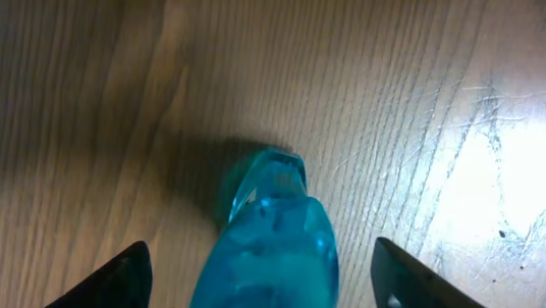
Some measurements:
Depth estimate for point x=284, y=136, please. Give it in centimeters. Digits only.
20.7
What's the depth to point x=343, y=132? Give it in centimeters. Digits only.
20.7
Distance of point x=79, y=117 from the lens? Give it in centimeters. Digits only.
20.8
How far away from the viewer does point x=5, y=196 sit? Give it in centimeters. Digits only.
21.5
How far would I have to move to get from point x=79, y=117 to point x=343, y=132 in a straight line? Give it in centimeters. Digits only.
17.0
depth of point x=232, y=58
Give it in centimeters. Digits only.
20.3
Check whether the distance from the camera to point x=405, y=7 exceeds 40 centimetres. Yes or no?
No.
